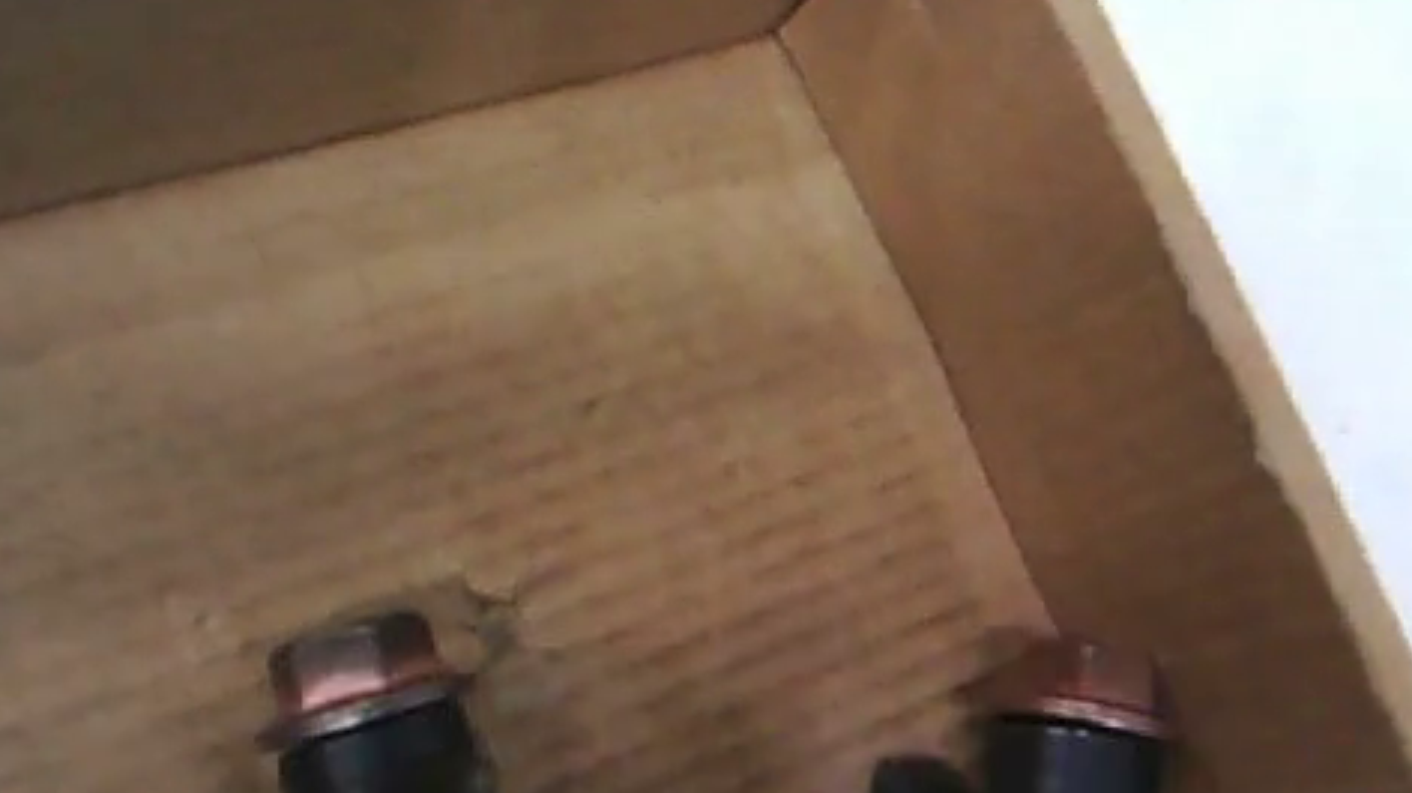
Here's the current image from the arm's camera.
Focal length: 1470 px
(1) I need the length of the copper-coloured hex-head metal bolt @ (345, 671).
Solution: 1.5 cm
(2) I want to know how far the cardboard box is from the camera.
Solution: 16.9 cm
